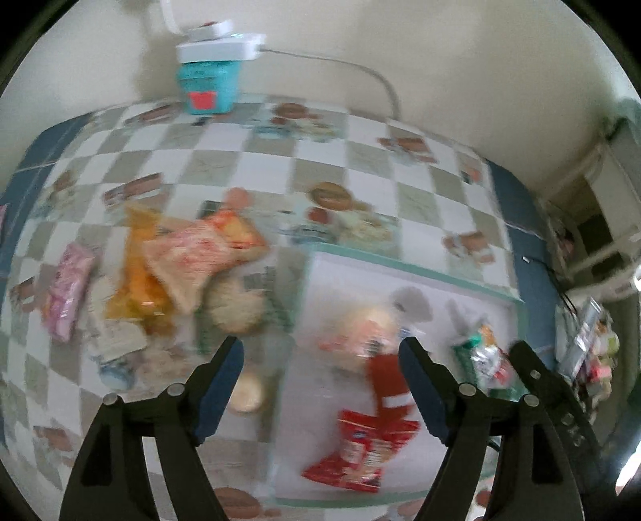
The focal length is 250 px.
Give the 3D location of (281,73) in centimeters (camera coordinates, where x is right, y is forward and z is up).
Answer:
(-6.0, 28.8, 31.6)

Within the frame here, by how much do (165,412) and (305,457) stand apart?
0.557ft

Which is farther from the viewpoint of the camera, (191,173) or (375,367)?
(191,173)

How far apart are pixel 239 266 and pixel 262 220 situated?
0.055m

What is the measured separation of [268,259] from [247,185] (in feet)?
0.305

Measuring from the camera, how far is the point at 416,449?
0.625 feet

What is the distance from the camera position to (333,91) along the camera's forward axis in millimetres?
319

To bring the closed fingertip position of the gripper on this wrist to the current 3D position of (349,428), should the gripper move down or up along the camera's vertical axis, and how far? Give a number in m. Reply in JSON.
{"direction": "down", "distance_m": 0.082}

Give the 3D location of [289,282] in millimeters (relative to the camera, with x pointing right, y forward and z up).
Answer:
(-28, 228, -6)

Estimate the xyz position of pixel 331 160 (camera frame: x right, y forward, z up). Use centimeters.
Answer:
(1.5, 29.0, 14.7)

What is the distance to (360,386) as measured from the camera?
0.204 metres

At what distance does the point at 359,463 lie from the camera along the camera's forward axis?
14.4 cm

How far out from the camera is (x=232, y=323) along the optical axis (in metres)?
0.186

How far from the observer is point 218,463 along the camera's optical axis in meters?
0.157

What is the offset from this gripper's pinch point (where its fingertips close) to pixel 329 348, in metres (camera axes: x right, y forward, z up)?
(0.007, 0.039, -0.017)

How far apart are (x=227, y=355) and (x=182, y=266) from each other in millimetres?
101

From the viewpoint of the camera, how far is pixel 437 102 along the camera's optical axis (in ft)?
1.019

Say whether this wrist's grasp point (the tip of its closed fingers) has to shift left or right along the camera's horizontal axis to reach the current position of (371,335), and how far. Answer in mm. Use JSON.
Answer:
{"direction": "right", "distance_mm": 38}

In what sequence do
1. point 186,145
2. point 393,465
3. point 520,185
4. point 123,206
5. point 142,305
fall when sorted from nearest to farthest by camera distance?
point 142,305 < point 393,465 < point 123,206 < point 186,145 < point 520,185

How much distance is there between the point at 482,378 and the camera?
7.94 inches

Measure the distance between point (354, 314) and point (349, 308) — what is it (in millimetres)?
47

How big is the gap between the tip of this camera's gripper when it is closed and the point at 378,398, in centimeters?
7.5

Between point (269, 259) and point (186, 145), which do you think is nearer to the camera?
point (269, 259)

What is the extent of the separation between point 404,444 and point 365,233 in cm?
21.2

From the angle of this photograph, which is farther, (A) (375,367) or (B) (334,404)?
(B) (334,404)

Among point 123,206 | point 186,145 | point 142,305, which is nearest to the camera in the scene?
point 142,305

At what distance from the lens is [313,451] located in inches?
6.98
